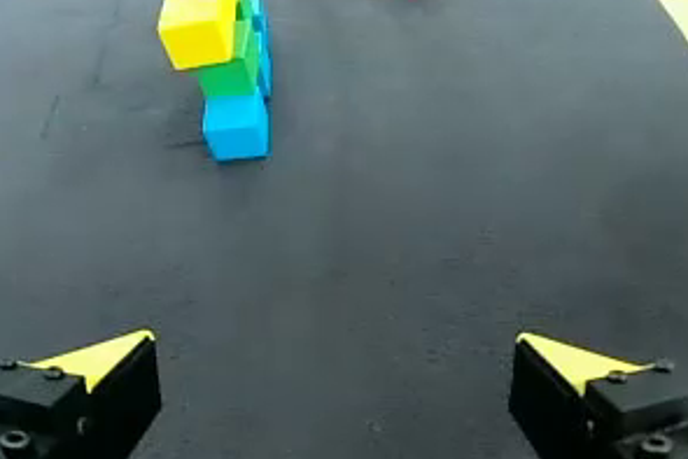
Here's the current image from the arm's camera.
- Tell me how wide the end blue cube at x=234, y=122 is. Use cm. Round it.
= 3
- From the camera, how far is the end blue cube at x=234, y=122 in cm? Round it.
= 26
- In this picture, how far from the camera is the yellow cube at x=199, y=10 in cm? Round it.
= 23
